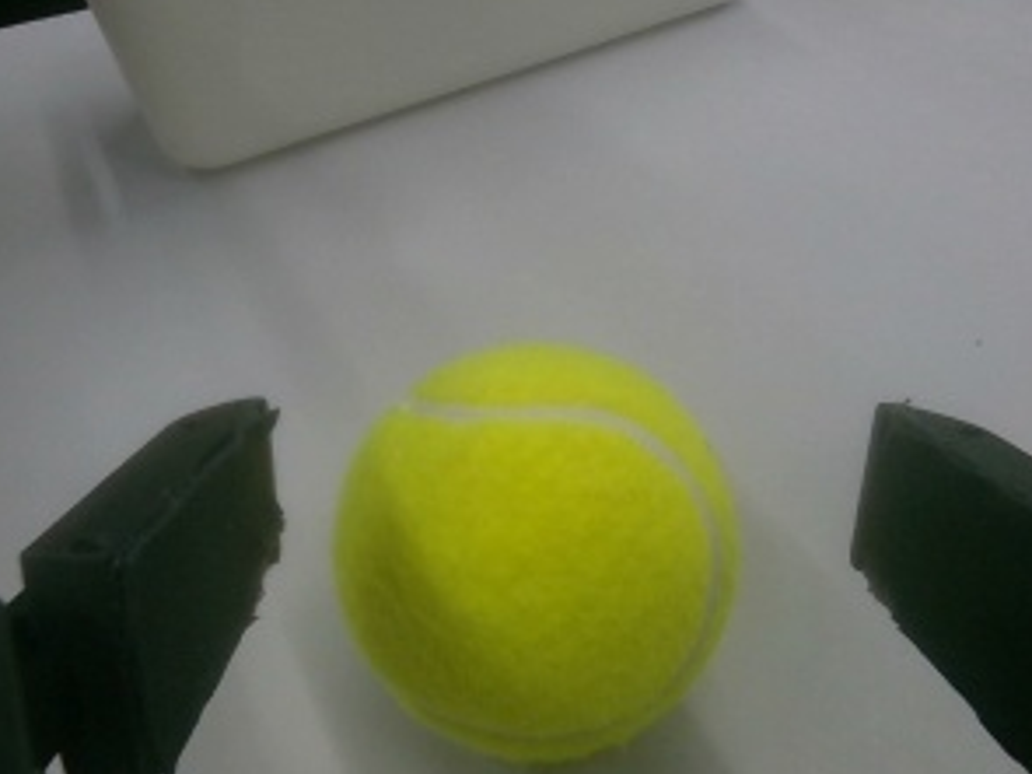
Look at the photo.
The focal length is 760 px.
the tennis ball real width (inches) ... 2.4
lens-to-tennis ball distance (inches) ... 3.9
